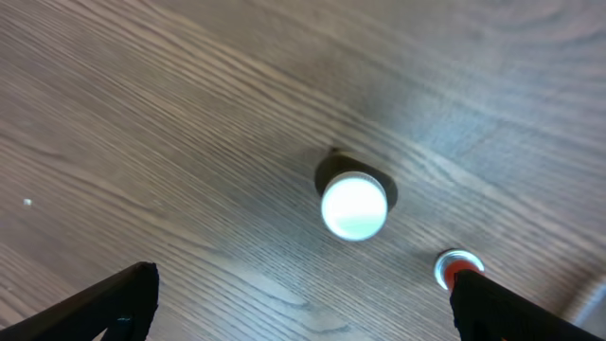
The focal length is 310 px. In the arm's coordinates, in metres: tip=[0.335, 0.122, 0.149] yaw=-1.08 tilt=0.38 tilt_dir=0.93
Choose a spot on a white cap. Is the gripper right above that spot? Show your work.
White cap: pixel (354, 199)
Spot straight below the gripper: (321, 228)
Offset right in the image ≈ 0.016 m
Offset up in the image ≈ 0.014 m
Image right, in the arm's axes = (cos(yaw), sin(yaw)) = (cos(-1.08), sin(-1.08)) = (0.471, -0.882)
Image up, in the arm's axes = (-sin(yaw), cos(yaw)) = (0.882, 0.471)
Move = offset right * image right + offset up * image up = 0.016 * (0.471, -0.882) + 0.014 * (0.882, 0.471) = (0.020, -0.008) m
New position = tip + move = (0.335, 0.122) + (0.020, -0.008) = (0.355, 0.114) m
Length of the move = sqrt(0.020^2 + (-0.008)^2) = 0.022 m
Lined up (within 0.02 m)? 0.022 >= 0.02, so no
